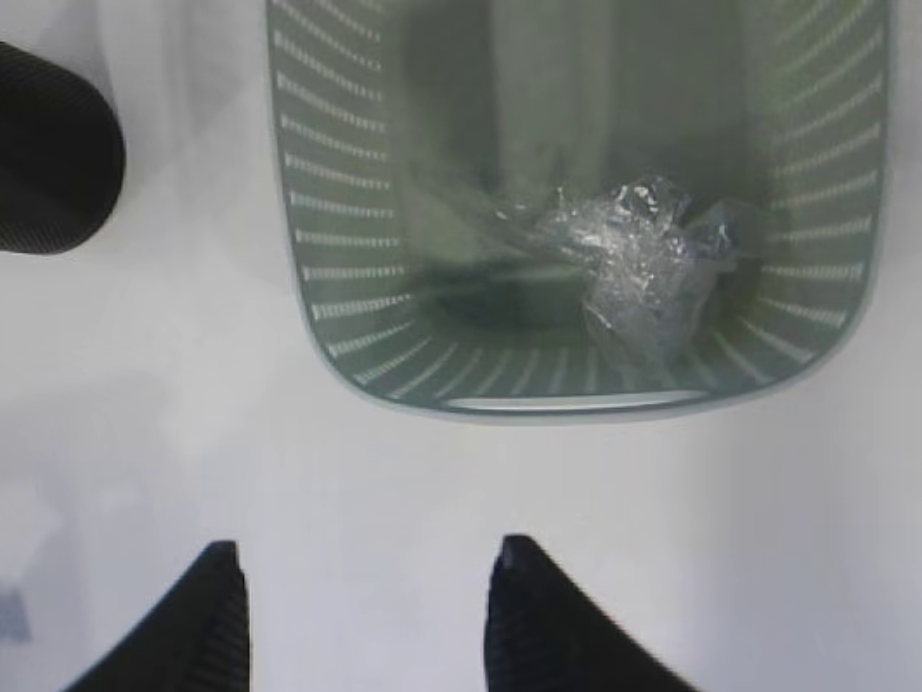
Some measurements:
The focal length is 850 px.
[request] what correction lines the end effector up with the pale green slatted basket at (389, 103)? horizontal and vertical
(in centimetres) Round it.
[reply] 1 to the right; 4 up
[request] What forward distance along the approach axis separates the fingertips from the pale green slatted basket at (389, 103) (centimetres)? Round it. Leave out the unit.
[reply] 23
